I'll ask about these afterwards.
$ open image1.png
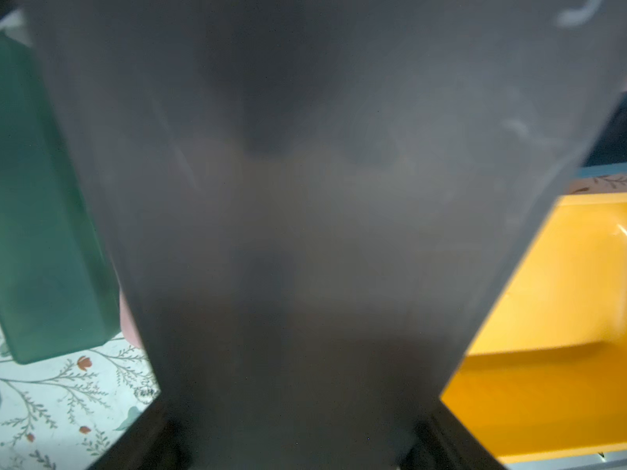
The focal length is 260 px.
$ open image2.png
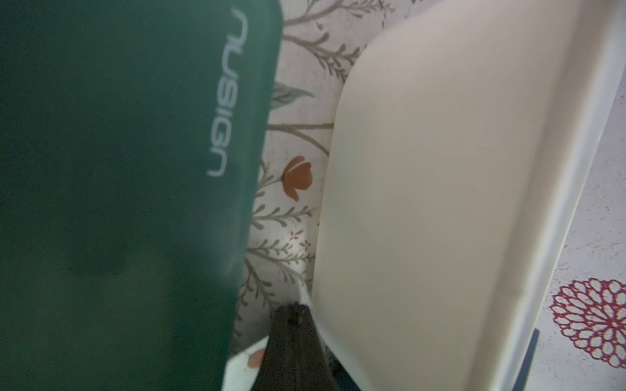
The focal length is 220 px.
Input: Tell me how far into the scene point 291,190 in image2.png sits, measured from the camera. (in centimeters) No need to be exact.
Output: 8
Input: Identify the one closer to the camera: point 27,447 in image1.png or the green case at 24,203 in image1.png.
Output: green case at 24,203 in image1.png
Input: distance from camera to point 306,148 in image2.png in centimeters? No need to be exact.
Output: 8
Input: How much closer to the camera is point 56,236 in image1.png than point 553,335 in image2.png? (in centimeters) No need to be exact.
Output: 37
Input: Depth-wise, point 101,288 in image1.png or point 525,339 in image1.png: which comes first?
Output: point 101,288 in image1.png
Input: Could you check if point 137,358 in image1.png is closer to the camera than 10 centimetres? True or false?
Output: False.
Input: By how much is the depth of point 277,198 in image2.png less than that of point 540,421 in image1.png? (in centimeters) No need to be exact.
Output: 12
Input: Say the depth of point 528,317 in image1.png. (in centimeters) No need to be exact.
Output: 23
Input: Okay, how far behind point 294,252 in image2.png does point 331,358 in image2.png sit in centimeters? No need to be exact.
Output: 3
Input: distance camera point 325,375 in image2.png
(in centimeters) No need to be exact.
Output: 6
